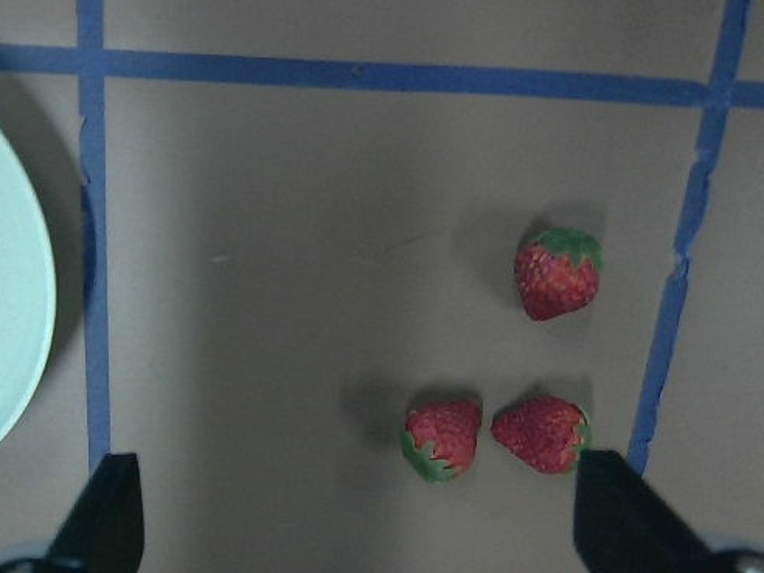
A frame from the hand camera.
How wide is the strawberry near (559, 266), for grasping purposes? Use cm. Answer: Probably around 3.1cm.
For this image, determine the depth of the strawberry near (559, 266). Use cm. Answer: Estimated at 26.4cm.
